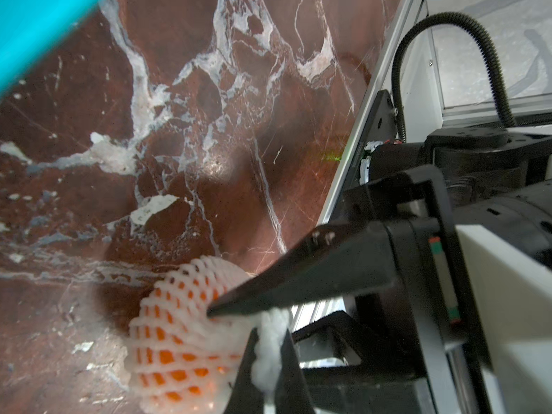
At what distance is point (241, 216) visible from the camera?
180 millimetres

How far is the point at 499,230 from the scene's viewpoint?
0.10 meters

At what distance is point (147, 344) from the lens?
0.11 meters

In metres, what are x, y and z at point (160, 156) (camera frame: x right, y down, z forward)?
(-0.067, -0.027, 0.135)

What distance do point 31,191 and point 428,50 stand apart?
559 millimetres

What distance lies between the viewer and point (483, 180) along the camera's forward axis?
19.0 centimetres

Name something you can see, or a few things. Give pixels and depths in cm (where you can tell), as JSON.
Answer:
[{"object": "wrapped orange", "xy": [169, 357], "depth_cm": 10.7}, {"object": "red marble tabletop", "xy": [191, 141], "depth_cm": 14.6}, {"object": "foam net", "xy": [172, 325]}]

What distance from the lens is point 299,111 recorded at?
0.21 metres

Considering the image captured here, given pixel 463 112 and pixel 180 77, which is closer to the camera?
pixel 180 77

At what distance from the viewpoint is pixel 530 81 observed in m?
0.43

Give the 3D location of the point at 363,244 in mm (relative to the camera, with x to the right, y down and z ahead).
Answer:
(31, 13, 87)

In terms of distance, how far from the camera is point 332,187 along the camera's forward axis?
264 millimetres

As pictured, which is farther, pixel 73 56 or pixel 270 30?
pixel 270 30

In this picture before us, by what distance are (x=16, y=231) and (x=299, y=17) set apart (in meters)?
0.23

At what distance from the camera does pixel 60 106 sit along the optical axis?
10.3cm

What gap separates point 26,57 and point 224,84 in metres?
0.10

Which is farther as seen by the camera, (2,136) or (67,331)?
(67,331)
